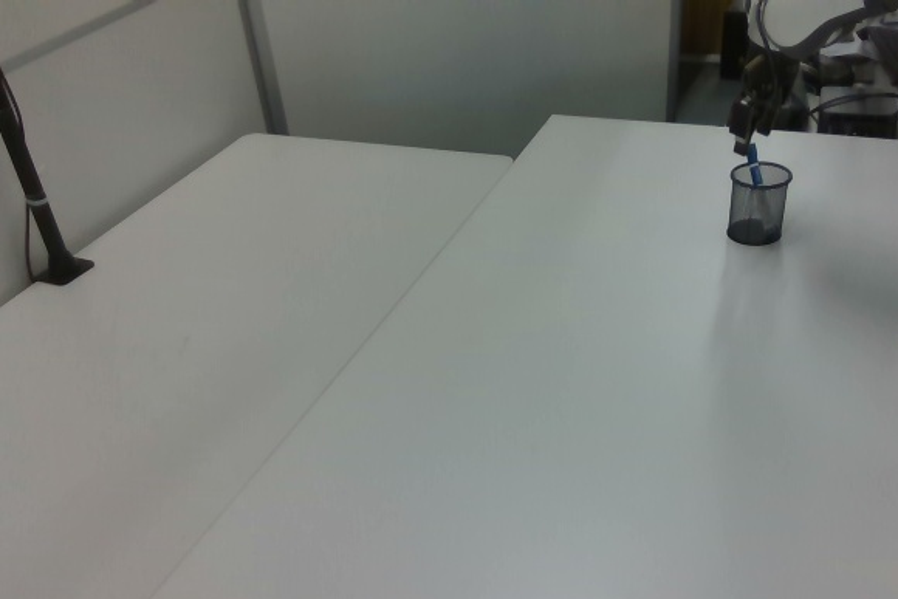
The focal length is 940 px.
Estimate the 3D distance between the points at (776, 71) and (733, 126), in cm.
9.6
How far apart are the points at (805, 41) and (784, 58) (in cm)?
17.0
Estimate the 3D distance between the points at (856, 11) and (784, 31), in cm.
9.1
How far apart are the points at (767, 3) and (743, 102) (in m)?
0.199
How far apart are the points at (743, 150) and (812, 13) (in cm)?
32.1
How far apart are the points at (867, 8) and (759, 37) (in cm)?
23.5
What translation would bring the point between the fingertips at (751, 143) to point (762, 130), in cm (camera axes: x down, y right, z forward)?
-2.2, 2.0, 1.3
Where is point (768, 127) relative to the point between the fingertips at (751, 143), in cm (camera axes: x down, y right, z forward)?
-2.4, 2.7, 0.2
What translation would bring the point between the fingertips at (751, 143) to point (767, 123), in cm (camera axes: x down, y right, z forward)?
-3.1, 2.3, -0.1
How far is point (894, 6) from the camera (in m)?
1.045
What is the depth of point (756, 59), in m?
1.317
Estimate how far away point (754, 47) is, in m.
1.318
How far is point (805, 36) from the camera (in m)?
1.130
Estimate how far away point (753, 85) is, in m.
1.344
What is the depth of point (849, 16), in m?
1.084
